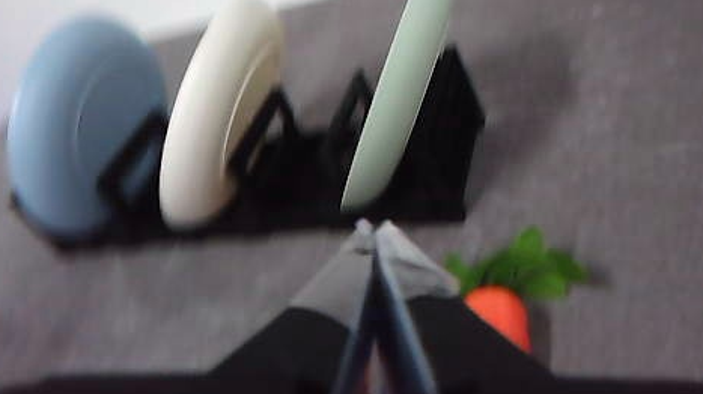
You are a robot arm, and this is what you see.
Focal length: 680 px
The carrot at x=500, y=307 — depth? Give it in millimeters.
It's roughly 366mm from the lens.
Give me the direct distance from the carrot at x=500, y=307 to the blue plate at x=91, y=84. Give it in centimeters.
approx 36.0cm
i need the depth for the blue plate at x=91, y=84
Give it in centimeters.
53.6cm.
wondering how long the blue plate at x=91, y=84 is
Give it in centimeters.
close to 17.3cm
